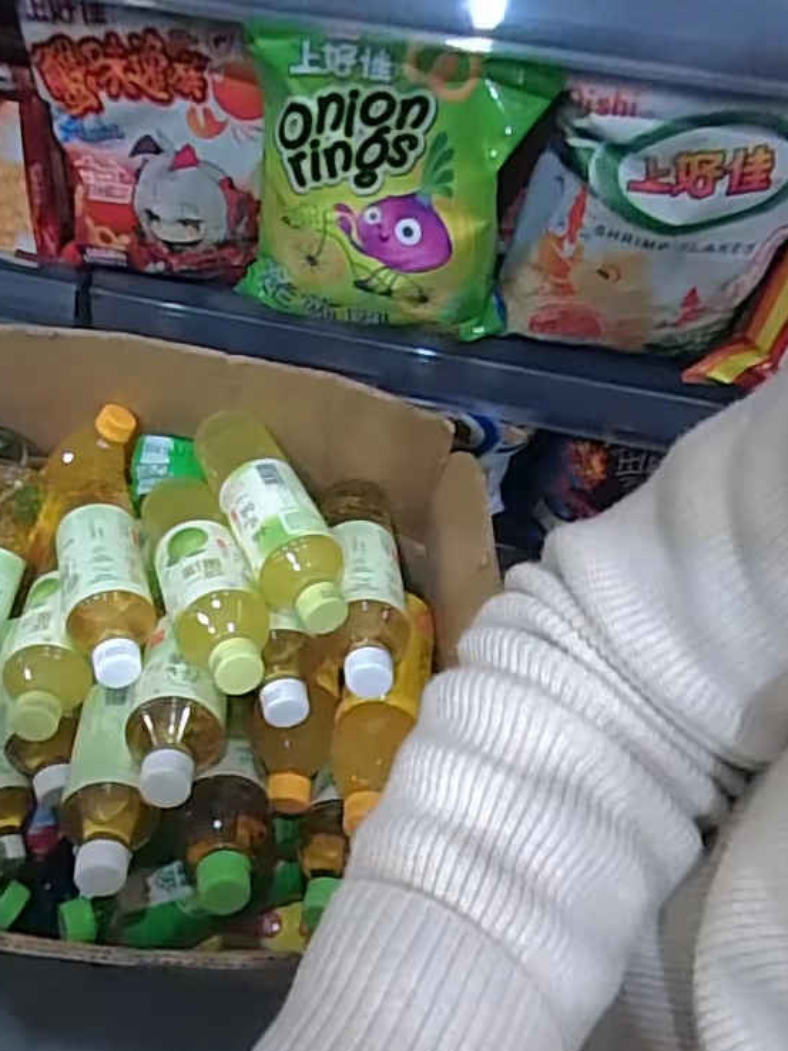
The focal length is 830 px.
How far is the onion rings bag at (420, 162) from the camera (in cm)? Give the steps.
Edges: (247, 37), (563, 83)
Real span: about 19.2 cm
Apparent span = sqrt((563 - 247)^2 + (83 - 37)^2) = 319 px
Distance from the camera = focal length * real span / apparent span = 830 * 19.2 / 319 = 50.0 cm
